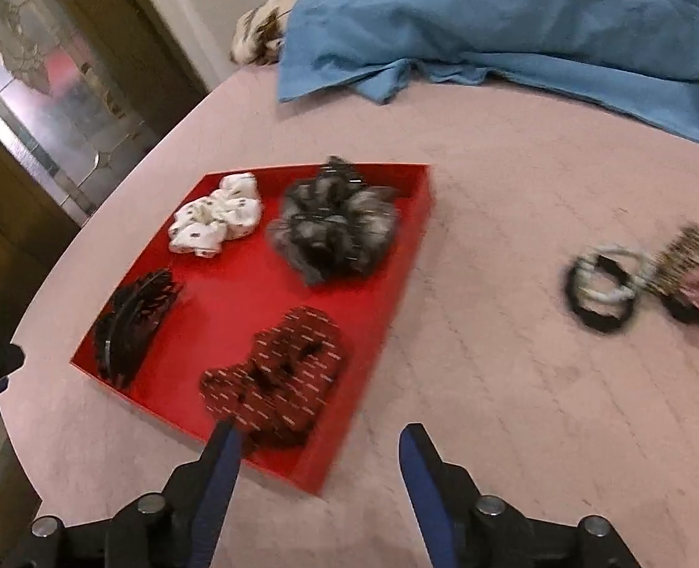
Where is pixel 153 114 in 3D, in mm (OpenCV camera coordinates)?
(-558, -520, 930)

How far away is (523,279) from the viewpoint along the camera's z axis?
23.0cm

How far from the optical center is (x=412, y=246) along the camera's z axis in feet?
0.833

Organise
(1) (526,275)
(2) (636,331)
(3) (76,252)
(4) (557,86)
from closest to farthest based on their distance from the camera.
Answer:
(2) (636,331) < (1) (526,275) < (4) (557,86) < (3) (76,252)

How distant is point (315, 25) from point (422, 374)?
550 mm

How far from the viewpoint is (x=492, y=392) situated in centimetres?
19.1

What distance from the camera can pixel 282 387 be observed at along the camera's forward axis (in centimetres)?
18.7

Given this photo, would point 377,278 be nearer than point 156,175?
Yes

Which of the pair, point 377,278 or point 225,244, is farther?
point 225,244

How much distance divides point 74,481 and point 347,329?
26.1 centimetres

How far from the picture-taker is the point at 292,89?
48.2 centimetres

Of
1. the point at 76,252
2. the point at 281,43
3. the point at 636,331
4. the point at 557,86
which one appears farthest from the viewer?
the point at 281,43

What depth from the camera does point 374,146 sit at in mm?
378

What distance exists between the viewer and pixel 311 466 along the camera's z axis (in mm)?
162

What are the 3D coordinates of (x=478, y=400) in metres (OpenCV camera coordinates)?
(0.071, 0.061, 0.190)

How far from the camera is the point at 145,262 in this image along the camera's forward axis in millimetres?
314

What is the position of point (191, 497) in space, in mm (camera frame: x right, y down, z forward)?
(-36, 48, 71)

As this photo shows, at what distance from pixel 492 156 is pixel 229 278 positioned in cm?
25.9

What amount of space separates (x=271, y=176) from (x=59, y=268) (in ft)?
1.412

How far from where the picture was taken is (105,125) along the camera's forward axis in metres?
0.816

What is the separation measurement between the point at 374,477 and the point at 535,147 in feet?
1.032

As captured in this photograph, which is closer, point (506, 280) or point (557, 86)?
point (506, 280)

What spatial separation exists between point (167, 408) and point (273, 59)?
0.673 metres
